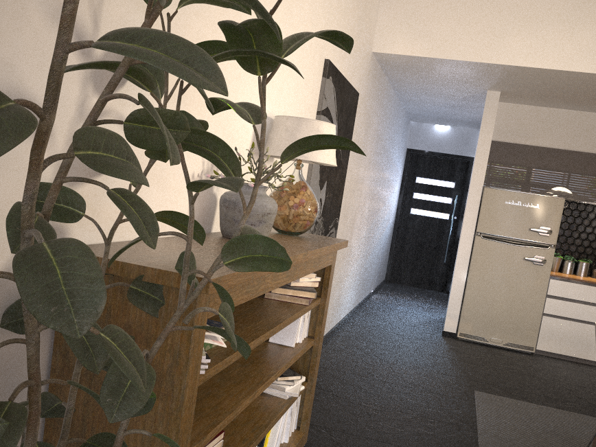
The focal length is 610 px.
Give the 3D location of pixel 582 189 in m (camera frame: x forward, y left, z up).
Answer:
(6.63, -3.10, 0.37)

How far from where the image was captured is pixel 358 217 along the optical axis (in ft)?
21.2

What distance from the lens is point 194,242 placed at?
219 centimetres

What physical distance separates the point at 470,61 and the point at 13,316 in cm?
484

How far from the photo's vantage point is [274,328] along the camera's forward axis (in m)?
2.46

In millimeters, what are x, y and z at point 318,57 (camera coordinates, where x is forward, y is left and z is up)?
(3906, -133, 1051)

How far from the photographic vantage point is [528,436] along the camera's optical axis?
4.00 metres

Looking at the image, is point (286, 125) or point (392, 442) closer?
point (286, 125)

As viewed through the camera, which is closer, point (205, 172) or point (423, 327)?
point (205, 172)

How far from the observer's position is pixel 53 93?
0.64 m

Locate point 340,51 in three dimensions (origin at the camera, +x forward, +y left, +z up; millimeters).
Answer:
(4465, -311, 1242)

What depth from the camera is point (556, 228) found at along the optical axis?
6380 millimetres

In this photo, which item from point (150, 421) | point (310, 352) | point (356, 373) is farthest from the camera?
point (356, 373)

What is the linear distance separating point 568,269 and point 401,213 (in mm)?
3769

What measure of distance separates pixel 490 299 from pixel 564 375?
110 centimetres

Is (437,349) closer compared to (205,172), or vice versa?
(205,172)

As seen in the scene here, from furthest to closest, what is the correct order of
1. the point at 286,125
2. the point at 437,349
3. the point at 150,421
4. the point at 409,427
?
the point at 437,349 → the point at 409,427 → the point at 286,125 → the point at 150,421

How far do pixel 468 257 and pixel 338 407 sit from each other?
127 inches

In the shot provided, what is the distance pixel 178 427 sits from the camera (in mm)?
1575

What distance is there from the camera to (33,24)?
1.44m

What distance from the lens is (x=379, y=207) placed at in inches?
316

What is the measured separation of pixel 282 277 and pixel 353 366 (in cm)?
295

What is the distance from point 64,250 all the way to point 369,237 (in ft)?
23.2
